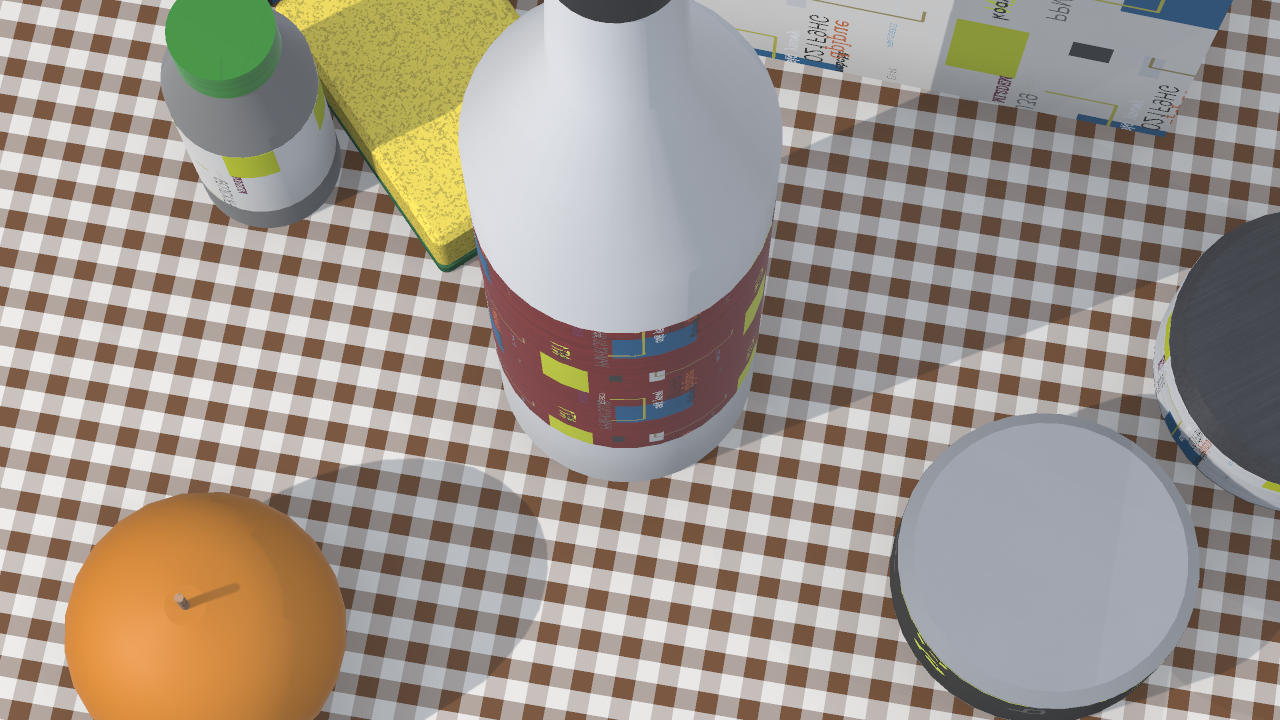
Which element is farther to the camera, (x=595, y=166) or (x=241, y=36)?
(x=241, y=36)

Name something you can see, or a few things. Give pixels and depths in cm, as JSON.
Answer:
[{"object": "bottle", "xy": [250, 110], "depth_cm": 74.7}]

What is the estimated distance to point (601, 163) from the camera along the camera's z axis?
59.0 centimetres

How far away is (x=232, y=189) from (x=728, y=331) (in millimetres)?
179

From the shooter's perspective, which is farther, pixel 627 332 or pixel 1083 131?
pixel 1083 131

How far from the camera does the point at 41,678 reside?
2.572 ft

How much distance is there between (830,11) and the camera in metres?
0.795

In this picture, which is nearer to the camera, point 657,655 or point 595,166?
point 595,166

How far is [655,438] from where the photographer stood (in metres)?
0.755

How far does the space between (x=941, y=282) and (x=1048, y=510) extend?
90 mm

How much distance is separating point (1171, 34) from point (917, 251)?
0.106 m

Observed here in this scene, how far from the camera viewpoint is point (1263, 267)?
78.1 centimetres

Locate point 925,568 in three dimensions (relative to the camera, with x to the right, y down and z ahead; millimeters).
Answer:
(80, 58, 756)

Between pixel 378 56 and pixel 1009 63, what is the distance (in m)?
0.188

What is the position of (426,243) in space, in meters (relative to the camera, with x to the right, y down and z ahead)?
(-0.064, -0.035, 0.809)

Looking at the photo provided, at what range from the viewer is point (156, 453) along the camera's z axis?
80.3cm

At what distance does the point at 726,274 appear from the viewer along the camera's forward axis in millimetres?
643

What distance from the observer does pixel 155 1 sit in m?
0.844
